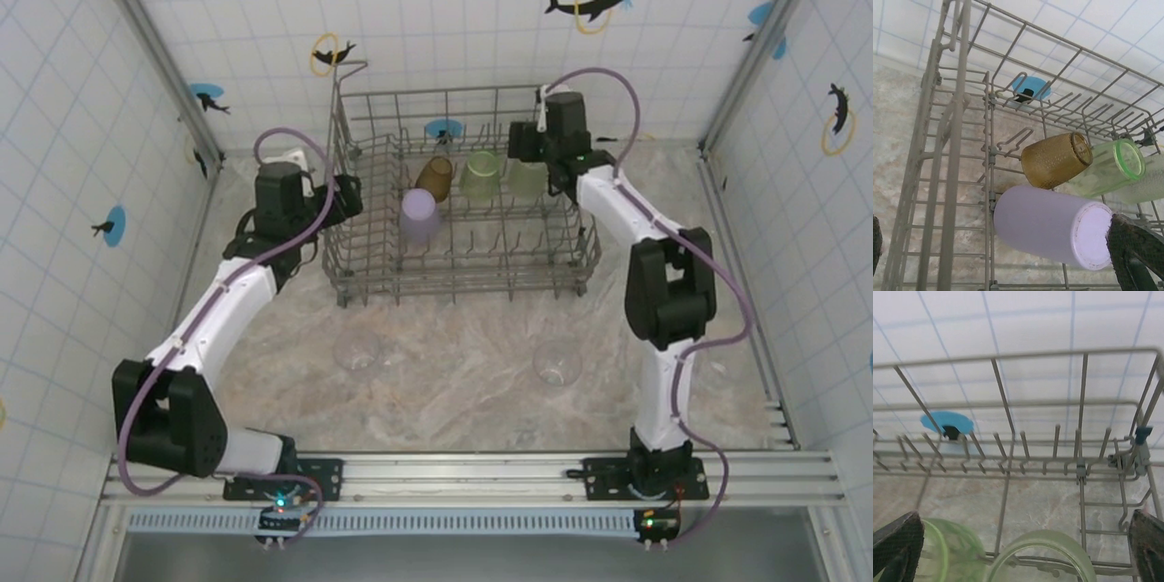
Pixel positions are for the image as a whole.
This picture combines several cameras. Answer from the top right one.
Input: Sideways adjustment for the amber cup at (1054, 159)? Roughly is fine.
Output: 8 centimeters right, more or less.
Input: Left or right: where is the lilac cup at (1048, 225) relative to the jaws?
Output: Right, judging by the image.
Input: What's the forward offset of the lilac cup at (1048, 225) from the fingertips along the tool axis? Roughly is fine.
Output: 10 centimeters from the fingertips.
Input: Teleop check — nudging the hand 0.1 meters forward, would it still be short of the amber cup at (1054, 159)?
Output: Yes
